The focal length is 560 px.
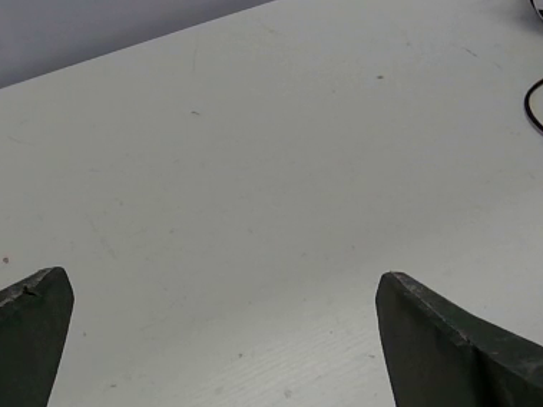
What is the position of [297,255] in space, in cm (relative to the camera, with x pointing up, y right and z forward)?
(-4.3, 2.1, 46.7)

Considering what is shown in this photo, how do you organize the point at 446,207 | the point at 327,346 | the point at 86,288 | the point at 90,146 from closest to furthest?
the point at 327,346 → the point at 86,288 → the point at 446,207 → the point at 90,146

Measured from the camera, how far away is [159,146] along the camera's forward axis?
571mm

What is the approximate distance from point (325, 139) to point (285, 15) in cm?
24.6

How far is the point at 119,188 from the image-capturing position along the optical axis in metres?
0.533

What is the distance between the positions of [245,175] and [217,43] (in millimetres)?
237

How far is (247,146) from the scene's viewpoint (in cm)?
56.2

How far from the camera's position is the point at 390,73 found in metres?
0.628

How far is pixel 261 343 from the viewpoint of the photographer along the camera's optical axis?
41.4cm

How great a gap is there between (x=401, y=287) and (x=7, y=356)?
0.284 ft

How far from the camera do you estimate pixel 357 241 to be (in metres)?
0.473

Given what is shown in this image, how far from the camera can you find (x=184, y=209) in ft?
1.672

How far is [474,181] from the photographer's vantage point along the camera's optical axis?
512 mm

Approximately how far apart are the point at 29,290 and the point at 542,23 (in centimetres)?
70.5

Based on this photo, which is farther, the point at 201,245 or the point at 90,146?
the point at 90,146

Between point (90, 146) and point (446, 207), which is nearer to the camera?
point (446, 207)

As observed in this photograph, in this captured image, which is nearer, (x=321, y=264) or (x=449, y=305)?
(x=449, y=305)

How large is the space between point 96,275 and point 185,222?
0.089 m

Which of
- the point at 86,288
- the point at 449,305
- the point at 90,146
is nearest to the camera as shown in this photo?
the point at 449,305

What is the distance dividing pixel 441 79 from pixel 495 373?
57.6 cm

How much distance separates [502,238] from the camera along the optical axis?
0.467 m

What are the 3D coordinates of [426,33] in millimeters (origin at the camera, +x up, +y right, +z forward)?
(200, 182, 677)

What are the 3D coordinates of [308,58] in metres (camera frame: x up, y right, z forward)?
(0.168, 0.042, 0.658)
